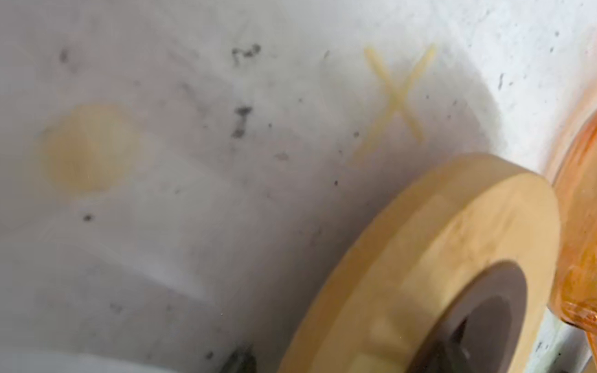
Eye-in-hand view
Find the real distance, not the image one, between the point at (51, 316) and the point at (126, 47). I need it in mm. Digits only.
38
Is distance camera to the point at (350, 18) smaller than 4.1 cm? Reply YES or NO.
NO
